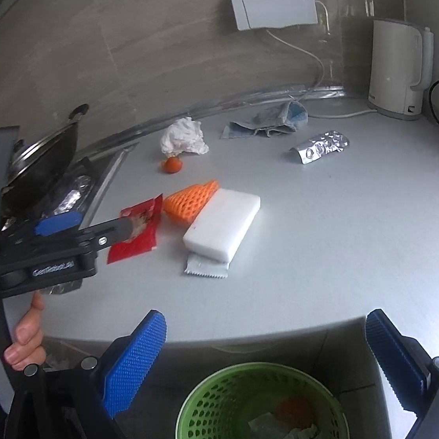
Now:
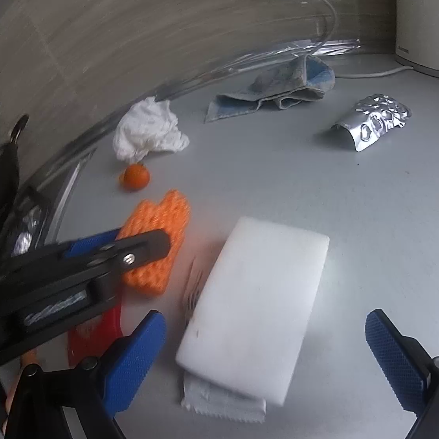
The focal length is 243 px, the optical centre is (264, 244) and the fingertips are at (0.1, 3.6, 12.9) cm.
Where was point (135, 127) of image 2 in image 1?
[177, 134]
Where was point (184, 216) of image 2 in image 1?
[214, 191]
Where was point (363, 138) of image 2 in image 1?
[307, 156]
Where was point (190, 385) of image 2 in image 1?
[191, 260]
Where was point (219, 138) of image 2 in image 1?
[227, 150]
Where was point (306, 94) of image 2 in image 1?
[285, 128]
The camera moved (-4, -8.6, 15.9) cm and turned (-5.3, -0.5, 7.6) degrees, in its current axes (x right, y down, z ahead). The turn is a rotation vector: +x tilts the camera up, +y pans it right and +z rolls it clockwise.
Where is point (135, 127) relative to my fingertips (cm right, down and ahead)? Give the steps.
Same point in image 1: (177, 134)
Lens distortion: too large to triangulate
Depth by eye ≈ 23.6 cm
Right of the camera ≈ -15.4 cm
Down from the camera ≈ -13.9 cm
Offset = (right, down, depth) - fingertips = (-15.4, -13.9, 23.6) - (0.1, 3.6, 12.9) = (-15.5, -17.5, 10.7) cm
Between the fingers? no
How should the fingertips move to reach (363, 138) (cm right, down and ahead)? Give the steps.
Same point in image 1: (307, 156)
Lens distortion: too large to triangulate
Depth by eye ≈ 19.8 cm
Right of the camera ≈ 9.2 cm
Down from the camera ≈ -9.8 cm
Offset = (right, down, depth) - fingertips = (9.2, -9.8, 19.8) - (0.1, 3.6, 12.9) = (9.1, -13.4, 6.9) cm
Between the fingers? no
